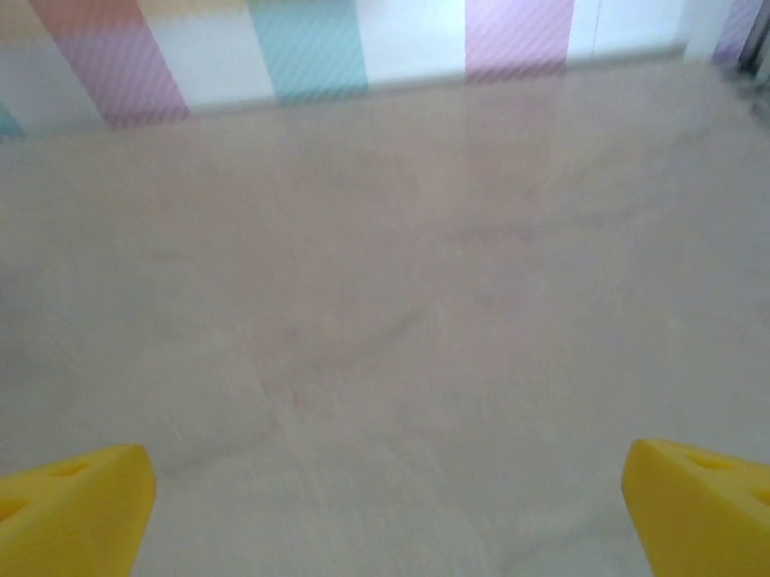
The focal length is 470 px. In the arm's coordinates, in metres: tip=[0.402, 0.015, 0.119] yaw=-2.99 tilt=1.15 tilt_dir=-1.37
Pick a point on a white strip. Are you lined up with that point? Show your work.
White strip: at (212, 53)
Spot straight below the gripper: (419, 571)
Gap right in the image: about -0.157 m
Gap up in the image: about 0.388 m
Image right, in the arm's axes = (cos(yaw), sin(yaw)) = (cos(-2.99), sin(-2.99)) = (-0.989, -0.151)
Image up, in the arm's axes = (-sin(yaw), cos(yaw)) = (0.151, -0.989)
Move = gap right * image right + gap up * image up = -0.157 * (-0.989, -0.151) + 0.388 * (0.151, -0.989) = (0.214, -0.360) m
Goal = tip + move = (0.402, 0.015) + (0.214, -0.360) = (0.616, -0.345) m
Length of the move = sqrt(0.214^2 + (-0.360)^2) = 0.419 m
Lined up (within 0.02 m)? 0.419 >= 0.02, so no
